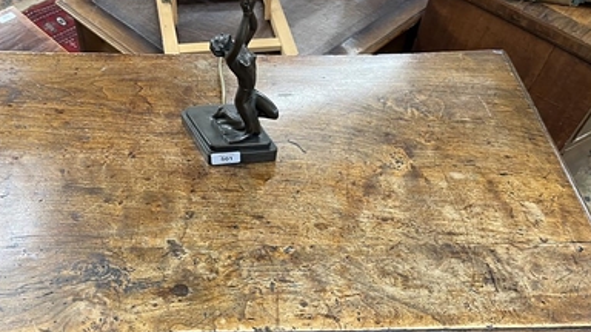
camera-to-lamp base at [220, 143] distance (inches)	44.6
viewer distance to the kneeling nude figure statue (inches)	42.9
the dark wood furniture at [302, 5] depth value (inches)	76.3
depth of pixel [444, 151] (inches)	46.7
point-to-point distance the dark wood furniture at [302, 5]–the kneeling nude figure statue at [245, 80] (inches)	36.5
